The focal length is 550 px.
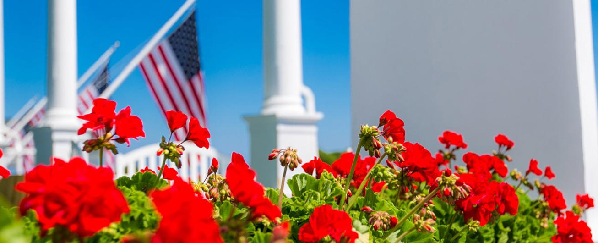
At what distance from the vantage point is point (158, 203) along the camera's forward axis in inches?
26.1

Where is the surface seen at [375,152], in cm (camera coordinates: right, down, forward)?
(18, 8, 131)

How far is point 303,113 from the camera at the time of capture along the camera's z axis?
4.46m

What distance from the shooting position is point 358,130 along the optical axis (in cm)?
316

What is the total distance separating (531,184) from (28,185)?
88.9 inches

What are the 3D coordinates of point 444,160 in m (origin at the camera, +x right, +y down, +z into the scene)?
(0.57, 0.15, 2.14)

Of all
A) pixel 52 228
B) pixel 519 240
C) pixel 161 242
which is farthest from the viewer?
pixel 519 240

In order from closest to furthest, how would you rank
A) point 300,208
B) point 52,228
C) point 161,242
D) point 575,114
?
point 161,242
point 52,228
point 300,208
point 575,114

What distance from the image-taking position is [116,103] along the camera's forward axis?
120 cm

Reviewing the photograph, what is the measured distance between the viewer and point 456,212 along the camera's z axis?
63.2 inches

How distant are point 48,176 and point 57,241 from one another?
0.33 feet

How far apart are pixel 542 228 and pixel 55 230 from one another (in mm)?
1745

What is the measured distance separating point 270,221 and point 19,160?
896 centimetres

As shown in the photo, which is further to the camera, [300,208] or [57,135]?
[57,135]

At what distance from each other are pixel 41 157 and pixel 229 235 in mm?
5335

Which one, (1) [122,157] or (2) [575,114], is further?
(1) [122,157]

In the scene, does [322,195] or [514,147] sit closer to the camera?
[322,195]

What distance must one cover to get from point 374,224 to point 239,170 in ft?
1.29

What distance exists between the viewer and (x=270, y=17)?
4441 millimetres

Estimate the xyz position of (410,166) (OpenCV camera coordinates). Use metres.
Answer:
(0.30, 0.12, 1.46)

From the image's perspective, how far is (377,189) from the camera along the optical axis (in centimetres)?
171

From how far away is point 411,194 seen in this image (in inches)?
62.5

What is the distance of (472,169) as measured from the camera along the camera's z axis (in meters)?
1.90
